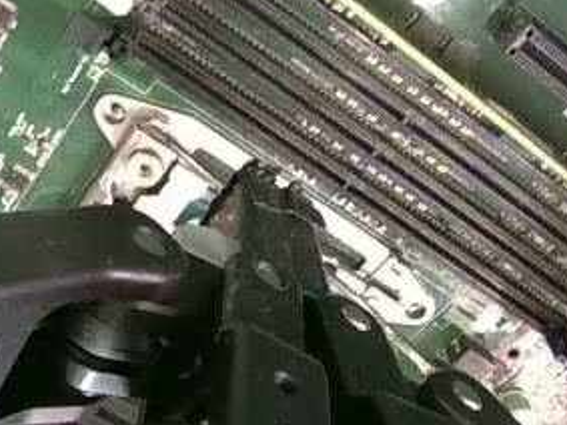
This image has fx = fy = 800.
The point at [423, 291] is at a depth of 21 cm.
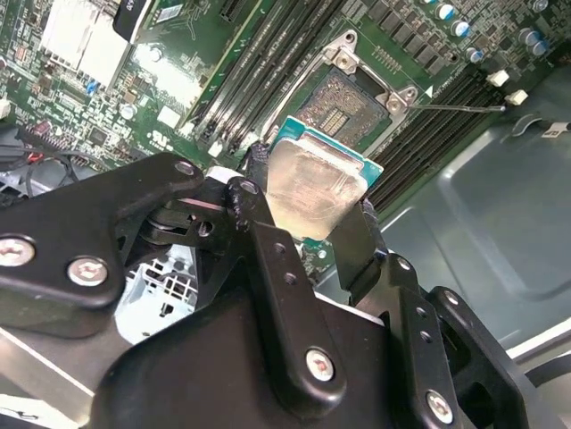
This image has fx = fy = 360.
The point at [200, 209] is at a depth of 10 cm.
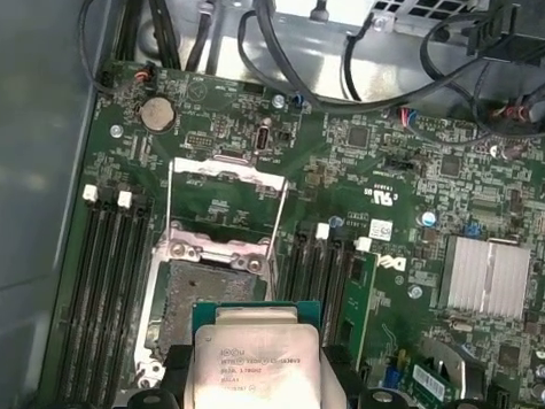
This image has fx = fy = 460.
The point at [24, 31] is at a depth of 18 cm.
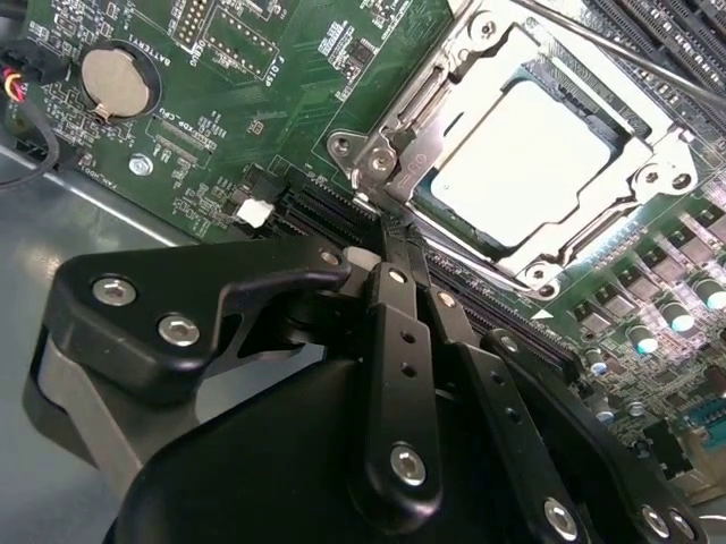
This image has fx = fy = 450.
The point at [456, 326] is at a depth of 11 cm.
